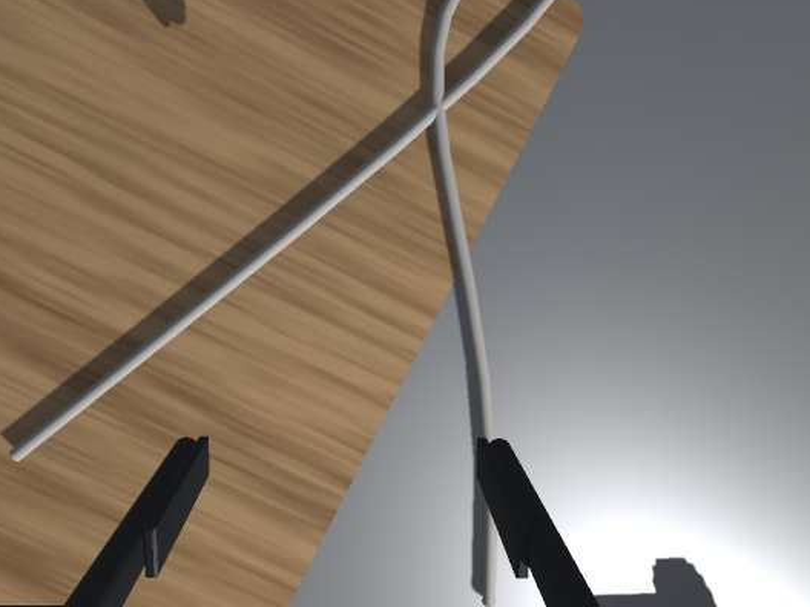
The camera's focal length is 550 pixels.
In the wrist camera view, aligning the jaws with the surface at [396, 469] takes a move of 1.8 centimetres to the right and 4.6 centimetres down.
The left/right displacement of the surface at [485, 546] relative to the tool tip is 5.1 centimetres to the right.
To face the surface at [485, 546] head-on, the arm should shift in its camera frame down.
